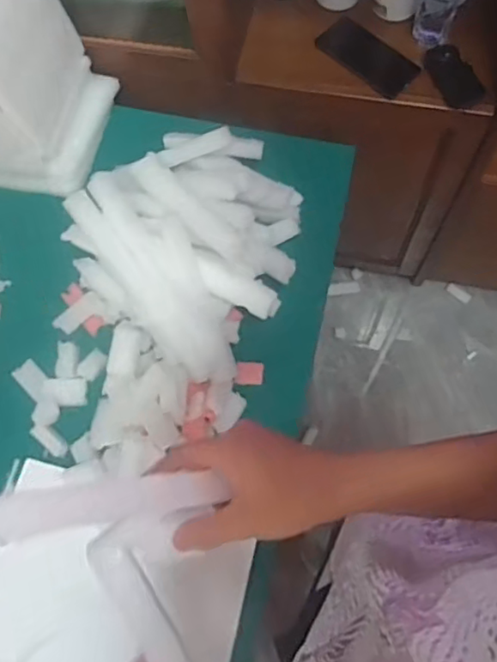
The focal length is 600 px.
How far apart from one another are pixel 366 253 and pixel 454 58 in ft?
2.641

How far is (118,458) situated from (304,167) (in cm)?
50.2

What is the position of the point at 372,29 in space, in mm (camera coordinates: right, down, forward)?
(201, -494, 867)

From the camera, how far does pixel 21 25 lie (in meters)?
0.677

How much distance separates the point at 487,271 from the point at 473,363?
23.6 cm

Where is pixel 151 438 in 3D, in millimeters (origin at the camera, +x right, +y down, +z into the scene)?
(-111, 106, 756)

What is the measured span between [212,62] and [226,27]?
61 millimetres

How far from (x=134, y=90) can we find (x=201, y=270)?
41.3cm

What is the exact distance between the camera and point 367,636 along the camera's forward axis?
16.83 inches

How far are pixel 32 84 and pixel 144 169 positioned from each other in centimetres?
18.3

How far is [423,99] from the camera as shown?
2.751 ft

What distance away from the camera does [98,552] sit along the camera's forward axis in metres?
0.473

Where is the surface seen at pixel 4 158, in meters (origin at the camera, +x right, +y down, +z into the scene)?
(-0.349, -0.258, 0.831)

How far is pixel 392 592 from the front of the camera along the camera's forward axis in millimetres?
386

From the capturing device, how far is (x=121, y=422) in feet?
2.596

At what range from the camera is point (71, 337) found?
33.12 inches

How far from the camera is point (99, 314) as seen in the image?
2.702 feet

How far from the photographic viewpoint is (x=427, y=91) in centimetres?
83.6
